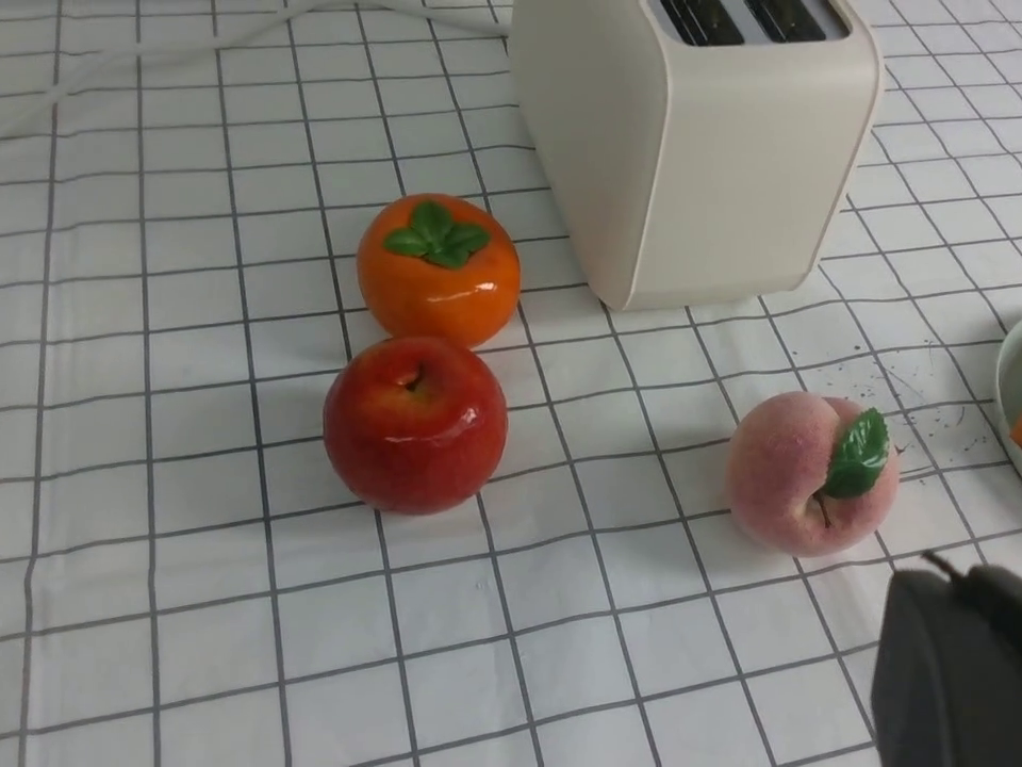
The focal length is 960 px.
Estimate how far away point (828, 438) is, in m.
0.415
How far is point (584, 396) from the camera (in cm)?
50.2
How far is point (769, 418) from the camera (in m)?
0.427
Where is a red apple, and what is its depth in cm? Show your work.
Location: (416, 417)
Edge pixels: (324, 425), (507, 425)
Size in pixels = 507 − 324 = 183 px
Actual size ≈ 7.7 cm
Depth = focal length × actual size / size in pixels = 960 × 7.7 / 183 = 40.4 cm
